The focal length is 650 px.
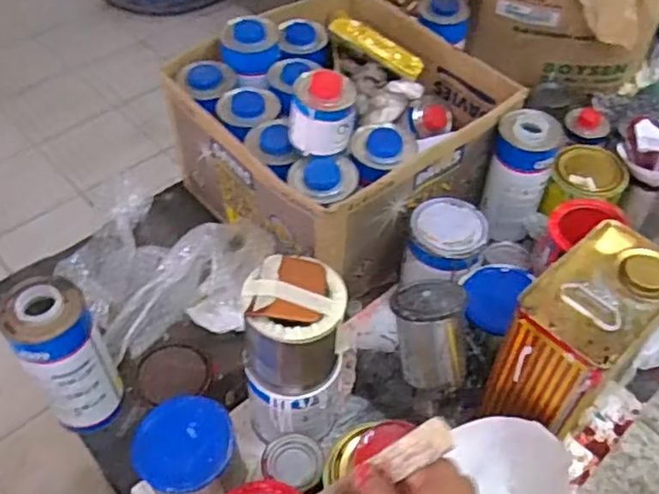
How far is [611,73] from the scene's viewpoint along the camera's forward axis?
3.823 ft

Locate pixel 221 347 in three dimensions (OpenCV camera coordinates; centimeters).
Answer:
(-14.6, 13.7, 87.6)

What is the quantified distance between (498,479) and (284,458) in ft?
0.75

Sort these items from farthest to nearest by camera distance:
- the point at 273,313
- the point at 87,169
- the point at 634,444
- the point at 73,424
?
the point at 87,169, the point at 634,444, the point at 73,424, the point at 273,313

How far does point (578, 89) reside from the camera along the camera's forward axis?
1176 millimetres

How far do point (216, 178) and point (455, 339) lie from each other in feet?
1.36

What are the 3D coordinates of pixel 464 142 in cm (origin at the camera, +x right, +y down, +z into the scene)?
(17.9, -13.8, 85.7)

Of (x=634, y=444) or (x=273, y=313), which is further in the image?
(x=634, y=444)

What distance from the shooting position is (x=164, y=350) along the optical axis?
861 mm

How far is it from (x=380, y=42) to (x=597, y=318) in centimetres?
56.9

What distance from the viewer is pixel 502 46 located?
1156mm

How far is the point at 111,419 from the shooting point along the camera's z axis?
0.80 meters

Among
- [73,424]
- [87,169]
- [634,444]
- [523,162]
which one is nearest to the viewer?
[73,424]

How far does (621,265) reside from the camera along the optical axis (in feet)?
2.08

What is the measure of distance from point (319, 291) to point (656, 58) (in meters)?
0.92

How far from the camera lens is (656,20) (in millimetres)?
1121

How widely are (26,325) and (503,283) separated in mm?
543

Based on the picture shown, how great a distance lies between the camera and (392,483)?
0.48 meters

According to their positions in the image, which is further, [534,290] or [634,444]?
[634,444]

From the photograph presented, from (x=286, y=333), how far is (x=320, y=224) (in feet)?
0.66

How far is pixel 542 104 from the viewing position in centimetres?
119.9

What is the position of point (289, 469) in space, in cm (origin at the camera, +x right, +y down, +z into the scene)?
(-4.2, 23.6, 67.4)
